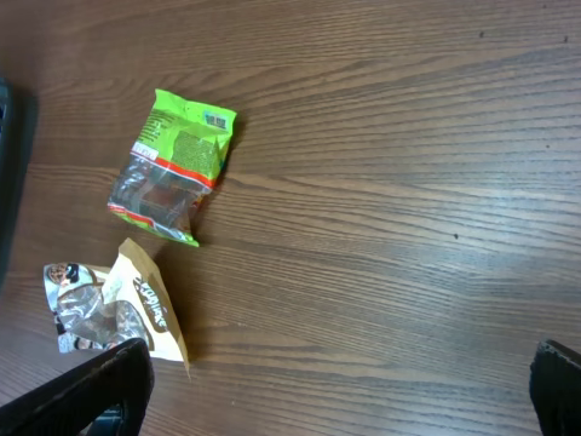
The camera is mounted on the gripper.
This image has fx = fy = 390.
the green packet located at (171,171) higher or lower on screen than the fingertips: higher
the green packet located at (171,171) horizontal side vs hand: left
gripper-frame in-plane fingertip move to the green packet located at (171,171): 0.19 meters left / 0.06 meters down
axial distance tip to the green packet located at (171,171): 0.34 meters
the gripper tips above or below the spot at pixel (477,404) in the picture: above
